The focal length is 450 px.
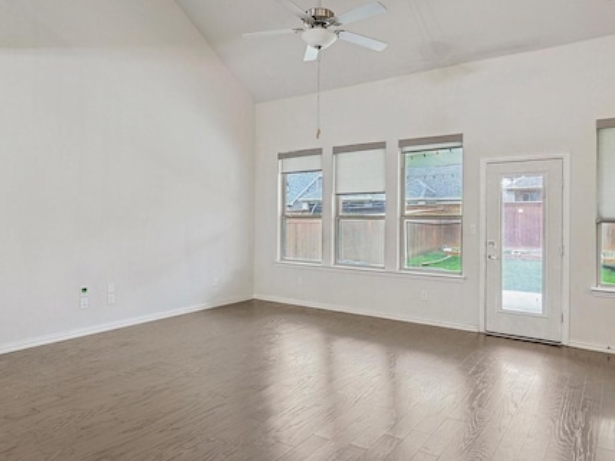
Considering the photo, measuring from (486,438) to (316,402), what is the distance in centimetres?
119

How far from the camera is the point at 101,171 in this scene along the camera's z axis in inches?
212

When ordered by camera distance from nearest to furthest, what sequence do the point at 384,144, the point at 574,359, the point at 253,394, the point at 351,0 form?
the point at 253,394
the point at 574,359
the point at 351,0
the point at 384,144

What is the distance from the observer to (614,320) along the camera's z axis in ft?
14.6

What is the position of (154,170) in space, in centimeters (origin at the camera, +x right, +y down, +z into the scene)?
(-199, -79, 595)

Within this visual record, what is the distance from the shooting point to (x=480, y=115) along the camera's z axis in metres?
5.26

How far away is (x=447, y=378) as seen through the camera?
3794 mm

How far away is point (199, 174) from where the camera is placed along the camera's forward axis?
21.4 ft

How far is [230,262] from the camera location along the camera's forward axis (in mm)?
7087

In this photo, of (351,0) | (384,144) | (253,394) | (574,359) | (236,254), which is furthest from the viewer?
(236,254)

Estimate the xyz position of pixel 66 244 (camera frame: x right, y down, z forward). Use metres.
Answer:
(-2.65, 0.16, 5.09)

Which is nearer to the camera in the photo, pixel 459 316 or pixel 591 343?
pixel 591 343

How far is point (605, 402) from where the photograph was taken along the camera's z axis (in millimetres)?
3251

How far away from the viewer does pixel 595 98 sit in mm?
4519

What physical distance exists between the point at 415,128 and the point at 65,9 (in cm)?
428

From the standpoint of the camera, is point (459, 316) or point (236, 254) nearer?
point (459, 316)

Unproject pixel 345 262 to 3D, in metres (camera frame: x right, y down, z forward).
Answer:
(0.57, 0.47, 6.64)

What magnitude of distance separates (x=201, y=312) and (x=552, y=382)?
177 inches

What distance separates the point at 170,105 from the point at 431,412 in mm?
5009

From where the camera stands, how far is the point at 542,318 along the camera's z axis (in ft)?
16.0

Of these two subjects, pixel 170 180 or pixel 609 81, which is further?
pixel 170 180

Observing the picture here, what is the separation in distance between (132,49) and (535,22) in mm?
4682

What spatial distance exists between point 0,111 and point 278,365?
3682mm
